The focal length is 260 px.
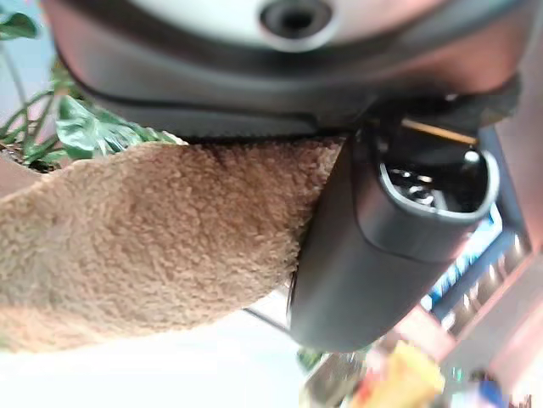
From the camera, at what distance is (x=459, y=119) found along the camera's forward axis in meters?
0.056

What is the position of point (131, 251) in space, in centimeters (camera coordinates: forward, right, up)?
(8.4, -4.9, -1.2)

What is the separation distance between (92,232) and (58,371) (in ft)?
0.823

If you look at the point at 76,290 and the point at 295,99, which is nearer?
the point at 295,99

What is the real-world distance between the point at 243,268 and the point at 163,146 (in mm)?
49

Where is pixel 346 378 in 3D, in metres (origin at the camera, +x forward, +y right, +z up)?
(0.416, 0.101, -0.264)

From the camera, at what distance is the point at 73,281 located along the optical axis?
0.088 metres

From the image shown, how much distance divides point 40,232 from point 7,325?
0.128 feet

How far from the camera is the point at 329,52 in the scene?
0.053m

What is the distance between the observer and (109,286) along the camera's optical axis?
0.087m

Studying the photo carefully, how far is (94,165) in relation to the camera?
0.290ft

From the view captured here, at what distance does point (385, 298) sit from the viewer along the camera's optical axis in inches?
2.74

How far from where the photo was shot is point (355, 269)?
69 mm

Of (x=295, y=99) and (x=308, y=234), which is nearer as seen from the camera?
(x=295, y=99)

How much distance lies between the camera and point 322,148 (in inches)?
3.11

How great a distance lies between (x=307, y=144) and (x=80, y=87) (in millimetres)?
57

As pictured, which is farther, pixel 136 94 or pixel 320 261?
pixel 320 261

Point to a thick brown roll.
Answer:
(145, 234)
